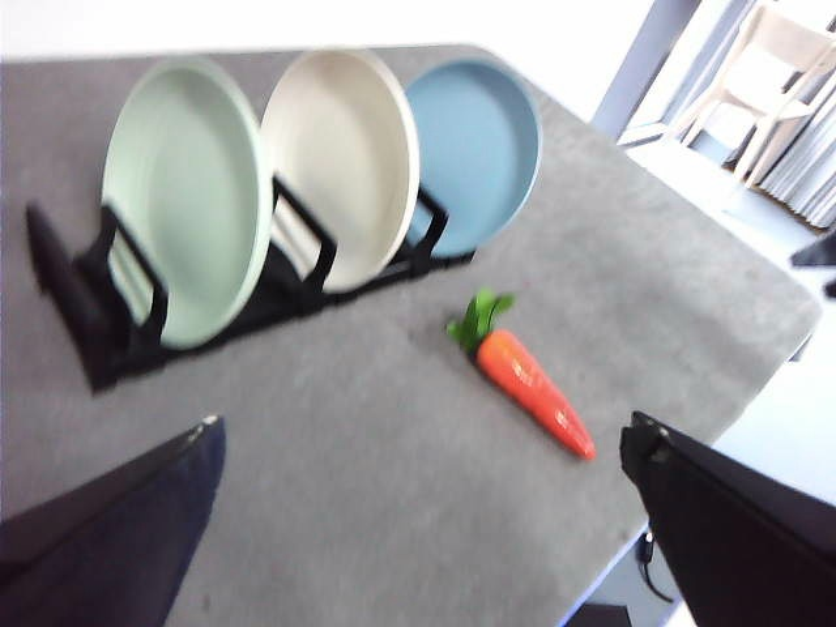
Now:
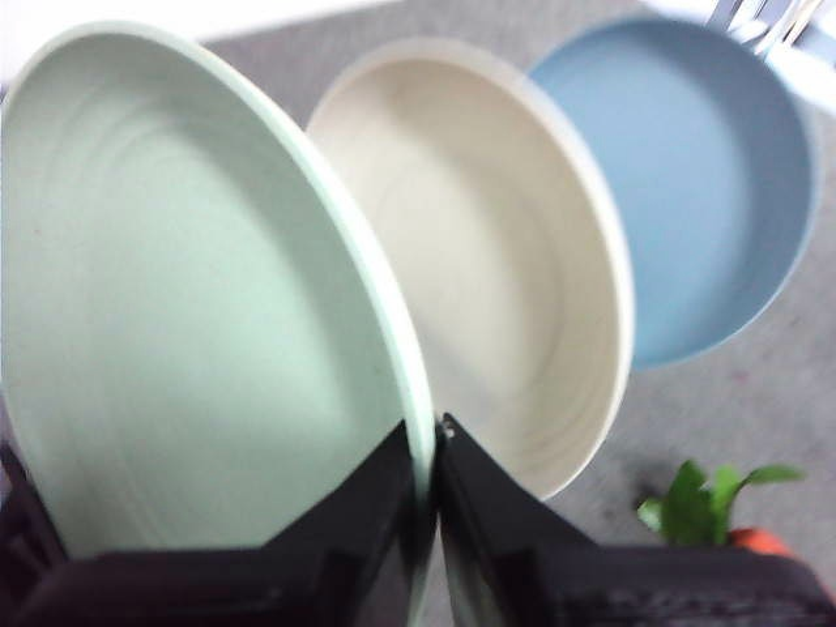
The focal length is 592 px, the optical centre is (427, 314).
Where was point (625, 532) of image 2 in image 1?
[434, 339]
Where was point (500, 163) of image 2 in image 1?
[371, 104]
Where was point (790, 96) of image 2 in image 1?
[531, 106]
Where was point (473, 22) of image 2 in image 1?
[393, 67]
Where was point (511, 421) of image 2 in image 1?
[370, 244]
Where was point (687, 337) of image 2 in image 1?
[482, 237]
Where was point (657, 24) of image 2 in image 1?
[476, 64]
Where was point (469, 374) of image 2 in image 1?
[352, 227]
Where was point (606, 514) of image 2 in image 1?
[427, 331]
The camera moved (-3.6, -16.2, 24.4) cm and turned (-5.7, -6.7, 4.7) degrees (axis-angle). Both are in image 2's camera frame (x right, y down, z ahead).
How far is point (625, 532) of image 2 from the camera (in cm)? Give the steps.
In image 1: (434, 339)
Lens distortion: small
With the camera's turn undone = (434, 339) rotated by (5.7, 6.7, -4.7) degrees = (503, 276)
Disparity in y = 276 − 532 = -256 px
Pixels from centre = 276 − 314 = -38 px
Depth = (focal length × move down − pixels from centre × move ahead) ÷ disparity = (592 × (-16.2) − (-38) × 24.4) ÷ (-256) = (-9590.4 − (-927.2)) ÷ (-256) = -8663.2 ÷ (-256) = 33.8 cm
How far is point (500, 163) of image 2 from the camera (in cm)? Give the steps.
In image 1: (371, 104)
Lens distortion: small
With the camera's turn undone = (371, 104) rotated by (5.7, 6.7, -4.7) degrees = (419, 39)
Disparity in y = 39 − 163 = -124 px
Pixels from centre = 39 − 314 = -275 px
Depth = (focal length × move down − pixels from centre × move ahead) ÷ disparity = (592 × (-16.2) − (-275) × 24.4) ÷ (-124) = (-9590.4 − (-6710)) ÷ (-124) = -2880.4 ÷ (-124) = 23.2 cm
